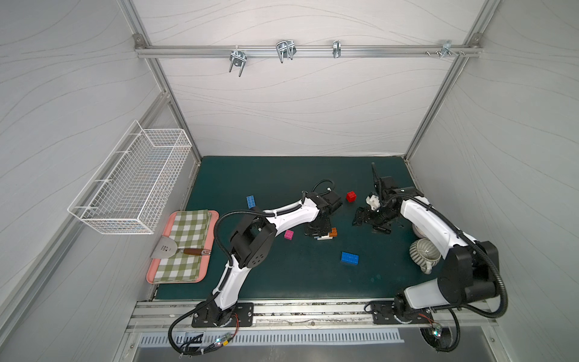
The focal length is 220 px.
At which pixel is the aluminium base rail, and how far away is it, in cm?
(314, 313), 76.3 cm
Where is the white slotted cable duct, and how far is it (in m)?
(383, 335), 0.718 m
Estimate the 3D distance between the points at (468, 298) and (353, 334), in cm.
41.9
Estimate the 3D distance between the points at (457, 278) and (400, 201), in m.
0.219
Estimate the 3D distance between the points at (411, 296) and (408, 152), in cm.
82.4
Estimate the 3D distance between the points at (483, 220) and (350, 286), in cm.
52.8
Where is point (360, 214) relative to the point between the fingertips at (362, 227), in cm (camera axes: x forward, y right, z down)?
-6.8, -2.8, -6.4
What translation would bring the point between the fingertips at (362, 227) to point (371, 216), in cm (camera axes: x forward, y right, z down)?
-8.6, 0.3, -5.8
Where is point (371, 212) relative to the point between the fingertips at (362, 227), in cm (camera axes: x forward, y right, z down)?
-7.8, 0.7, -7.0
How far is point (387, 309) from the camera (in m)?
0.755
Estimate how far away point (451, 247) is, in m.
0.450
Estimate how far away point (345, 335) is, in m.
0.718
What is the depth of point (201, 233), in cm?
93.4
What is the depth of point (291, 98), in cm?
100.4
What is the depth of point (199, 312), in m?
0.745
